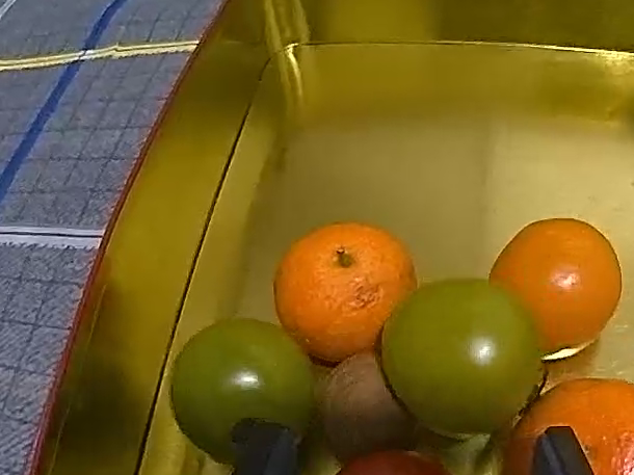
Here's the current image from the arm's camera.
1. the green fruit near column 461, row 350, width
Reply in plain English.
Measured across, the green fruit near column 461, row 350 comes to 3.4 cm.
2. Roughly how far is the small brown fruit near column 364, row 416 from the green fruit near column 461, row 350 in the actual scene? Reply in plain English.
Going straight from the small brown fruit near column 364, row 416 to the green fruit near column 461, row 350 covers 3.0 cm.
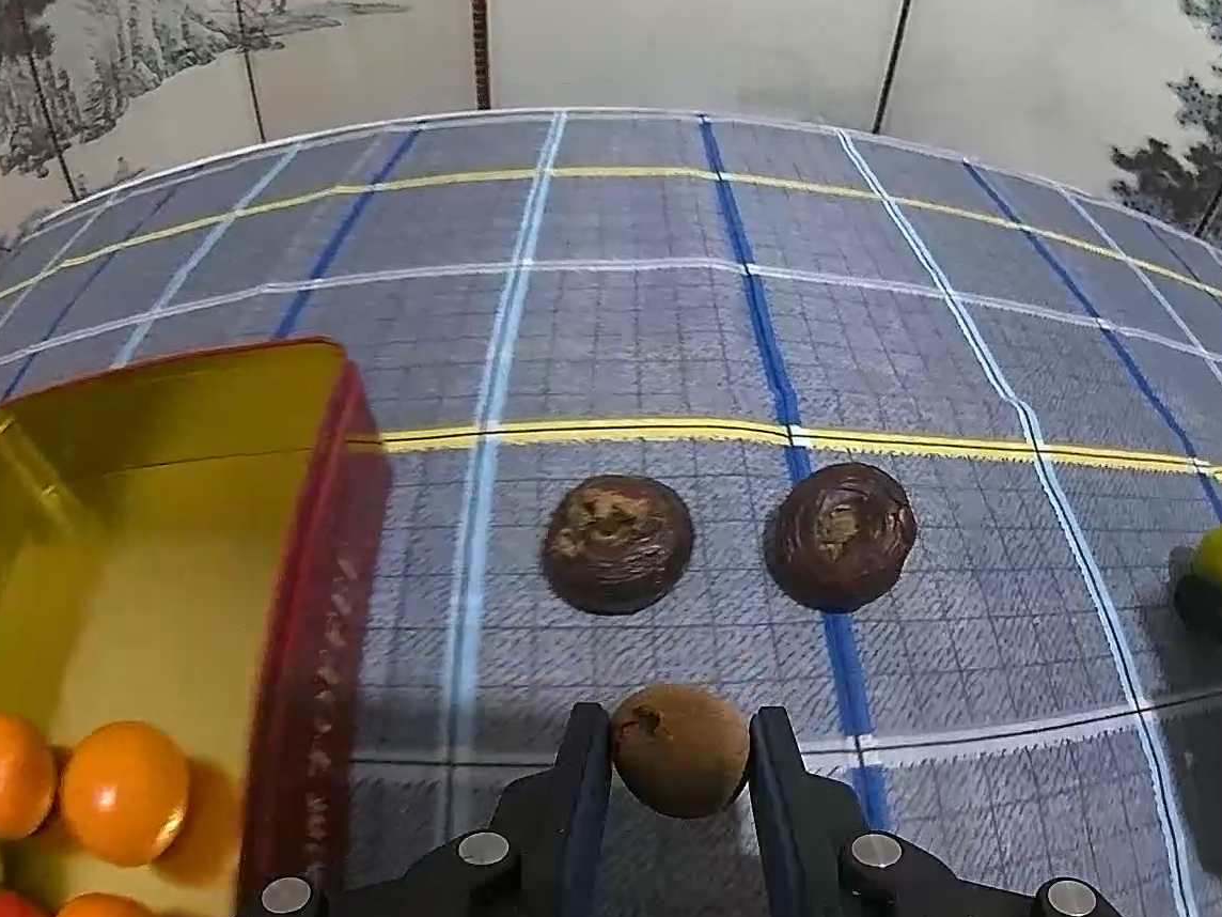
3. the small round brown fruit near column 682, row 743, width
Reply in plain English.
Measured across, the small round brown fruit near column 682, row 743 comes to 2.3 cm.
